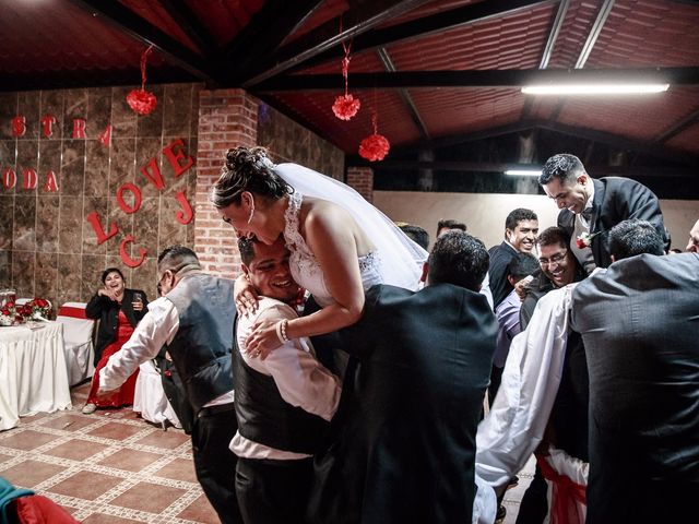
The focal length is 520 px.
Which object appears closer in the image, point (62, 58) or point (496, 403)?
point (496, 403)

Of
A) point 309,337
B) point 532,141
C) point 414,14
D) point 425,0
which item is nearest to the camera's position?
point 309,337

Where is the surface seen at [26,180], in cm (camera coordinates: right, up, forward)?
(-380, 96, 618)

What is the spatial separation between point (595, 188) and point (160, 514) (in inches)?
120

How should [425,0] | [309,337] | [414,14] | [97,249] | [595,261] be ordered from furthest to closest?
[97,249]
[414,14]
[425,0]
[595,261]
[309,337]

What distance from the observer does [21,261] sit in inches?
246

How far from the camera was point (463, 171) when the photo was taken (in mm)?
10680

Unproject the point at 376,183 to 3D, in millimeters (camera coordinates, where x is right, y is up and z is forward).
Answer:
(557, 1625, 10914)

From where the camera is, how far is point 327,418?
163 centimetres

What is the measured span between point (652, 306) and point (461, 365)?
745mm

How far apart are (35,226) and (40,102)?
1.45m

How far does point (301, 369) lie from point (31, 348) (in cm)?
407

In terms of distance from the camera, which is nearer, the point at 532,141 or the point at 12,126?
the point at 12,126

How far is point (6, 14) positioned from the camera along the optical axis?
4371 mm

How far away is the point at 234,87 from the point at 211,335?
3455mm

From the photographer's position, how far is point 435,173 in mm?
10789

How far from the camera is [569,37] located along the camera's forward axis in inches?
237

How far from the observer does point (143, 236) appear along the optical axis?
5793 mm

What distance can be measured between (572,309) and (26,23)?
498 centimetres

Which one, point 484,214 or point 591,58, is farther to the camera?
point 484,214

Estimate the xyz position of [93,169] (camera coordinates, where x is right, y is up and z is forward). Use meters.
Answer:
(-2.90, 1.05, 5.94)

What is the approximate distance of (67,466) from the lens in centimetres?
364

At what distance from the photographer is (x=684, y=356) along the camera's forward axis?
1730mm
